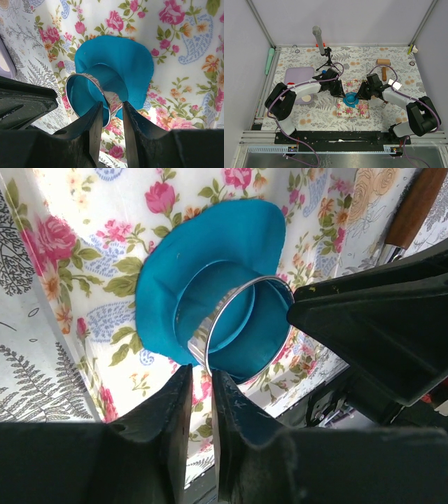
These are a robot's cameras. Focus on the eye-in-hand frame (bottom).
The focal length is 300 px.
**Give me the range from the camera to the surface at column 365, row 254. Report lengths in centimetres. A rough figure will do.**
It's about 31 centimetres away.

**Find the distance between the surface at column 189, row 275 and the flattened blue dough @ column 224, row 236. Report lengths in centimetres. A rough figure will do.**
They're about 3 centimetres apart.

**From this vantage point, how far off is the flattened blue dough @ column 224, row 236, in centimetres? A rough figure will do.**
Looks like 18 centimetres.

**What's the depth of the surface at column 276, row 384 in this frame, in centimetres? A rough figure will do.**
31 centimetres.

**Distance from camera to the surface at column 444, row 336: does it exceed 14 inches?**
no

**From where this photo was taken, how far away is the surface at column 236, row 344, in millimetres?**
About 221 millimetres.

